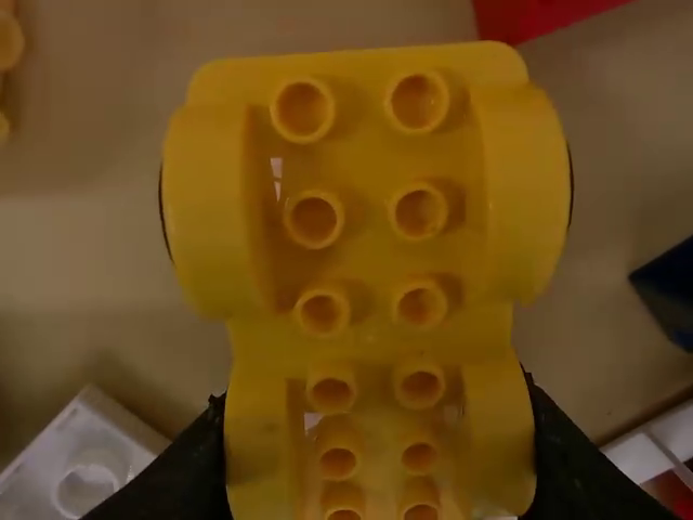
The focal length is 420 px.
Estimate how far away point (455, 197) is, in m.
0.063
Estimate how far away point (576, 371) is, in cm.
10.4
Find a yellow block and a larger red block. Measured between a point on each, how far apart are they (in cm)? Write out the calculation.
Yellow block: at (366, 203), depth ≈ 6.3 cm
Larger red block: at (513, 22), depth ≈ 7.1 cm
Gap in the image plane ≈ 4.1 cm
Depth gap = 7.1 − 6.3 = 0.8 cm
Total distance = √(gap in the image plane² + depth gap²) = √(4.1² + 0.8²) = 4.2 cm
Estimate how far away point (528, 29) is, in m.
0.070
